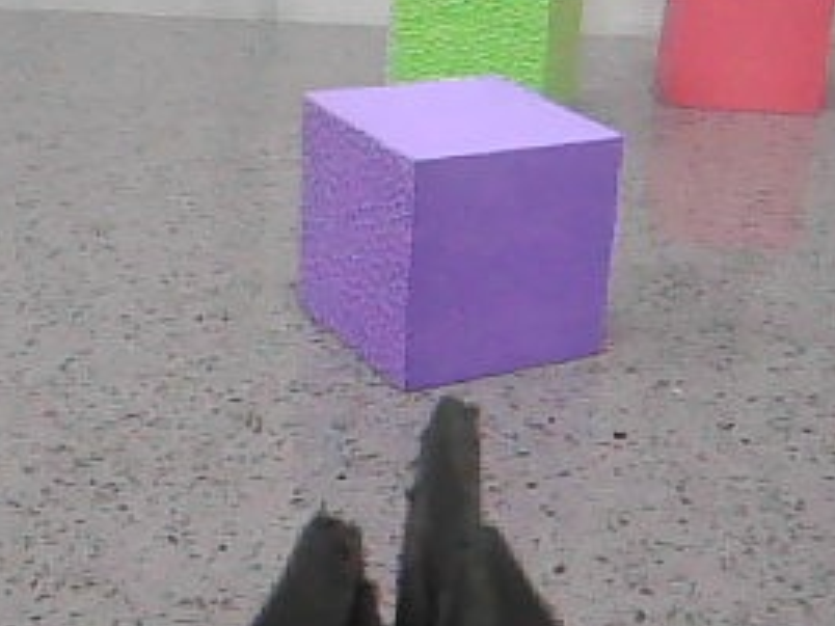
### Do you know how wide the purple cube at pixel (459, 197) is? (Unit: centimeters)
approx. 8.0 cm

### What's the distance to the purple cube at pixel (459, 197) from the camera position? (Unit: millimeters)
approx. 356 mm

